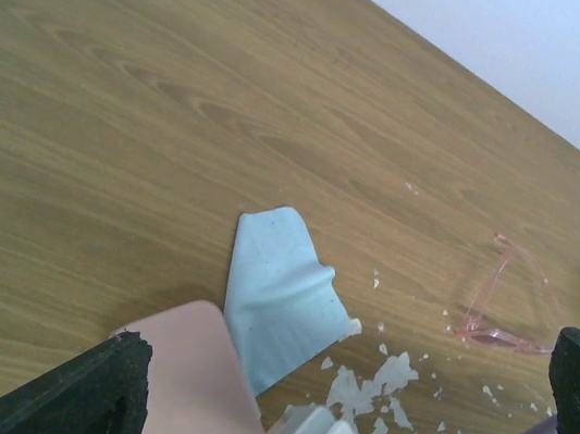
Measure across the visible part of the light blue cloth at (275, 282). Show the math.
True size ≈ 12.4 cm
Endpoints: (251, 214), (304, 362)
Size in pixels = √((304 - 251)² + (362 - 214)²) = 157 px
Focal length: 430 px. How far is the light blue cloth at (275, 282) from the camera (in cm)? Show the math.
Distance from the camera = focal length × true size / size in pixels = 430 × 12.4 / 157 = 34.0 cm
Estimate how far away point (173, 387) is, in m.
0.249
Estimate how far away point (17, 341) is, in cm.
24.2
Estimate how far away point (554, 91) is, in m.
0.638
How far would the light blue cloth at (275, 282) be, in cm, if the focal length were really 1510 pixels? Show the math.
Distance from the camera = focal length × true size / size in pixels = 1510 × 12.4 / 157 = 119.3 cm
